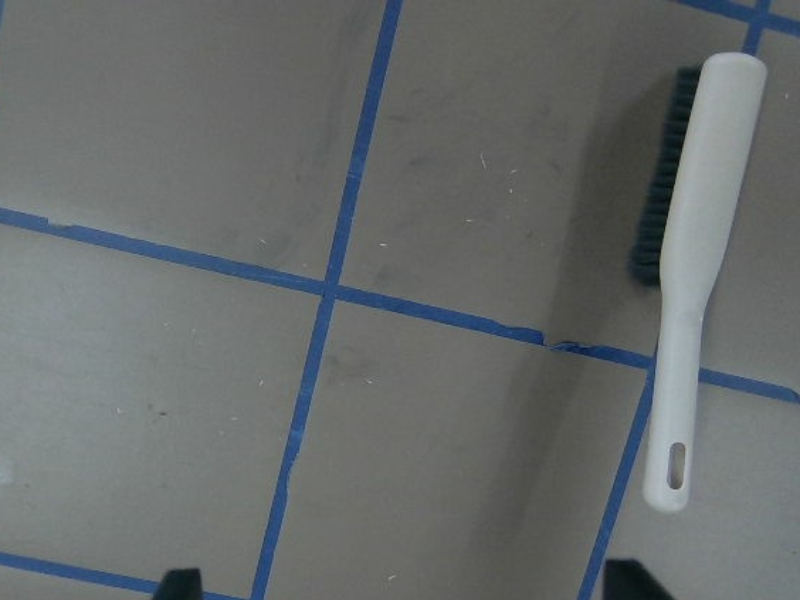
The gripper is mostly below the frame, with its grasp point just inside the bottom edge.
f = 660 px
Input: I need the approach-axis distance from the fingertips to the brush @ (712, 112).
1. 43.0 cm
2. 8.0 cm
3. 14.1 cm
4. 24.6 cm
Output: 4. 24.6 cm
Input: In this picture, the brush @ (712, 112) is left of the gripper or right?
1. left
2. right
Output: 2. right
